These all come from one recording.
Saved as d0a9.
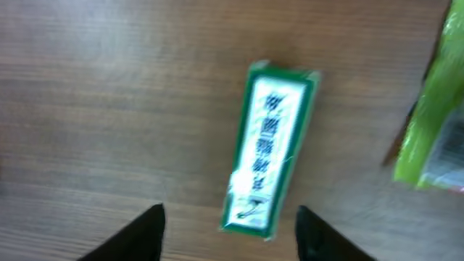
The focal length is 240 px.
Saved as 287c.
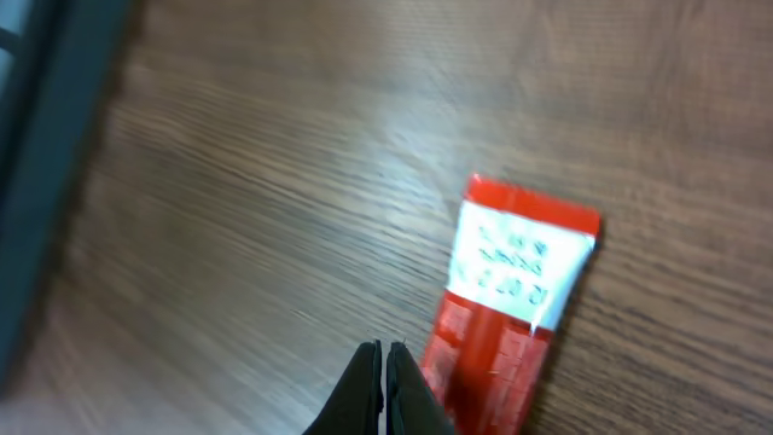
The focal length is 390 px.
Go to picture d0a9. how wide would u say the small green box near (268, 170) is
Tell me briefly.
Probably around 1.3 inches.
